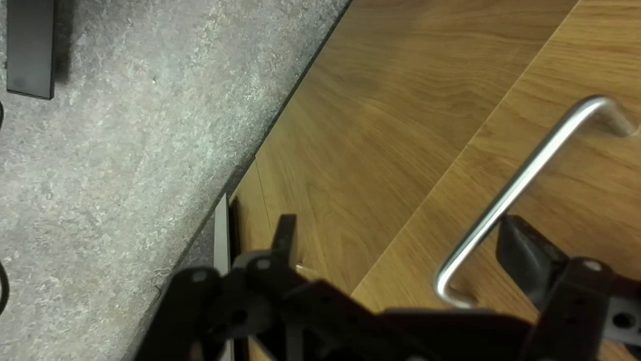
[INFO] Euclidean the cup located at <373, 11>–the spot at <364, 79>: No cup in view.
